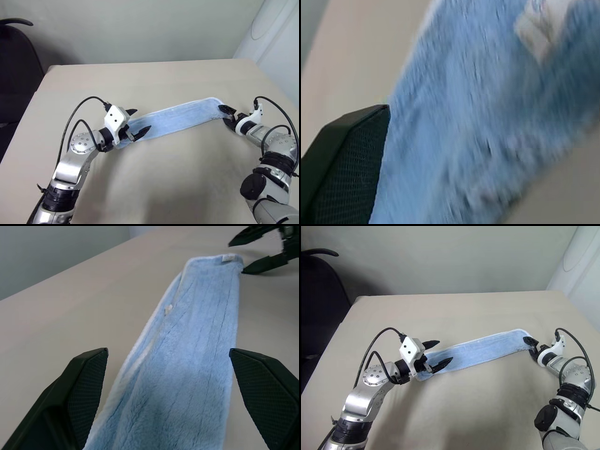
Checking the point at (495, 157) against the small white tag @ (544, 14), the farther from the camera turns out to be the point at (495, 157).
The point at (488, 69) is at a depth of 12.2 centimetres.
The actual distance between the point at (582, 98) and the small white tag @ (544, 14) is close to 2.8 centimetres.
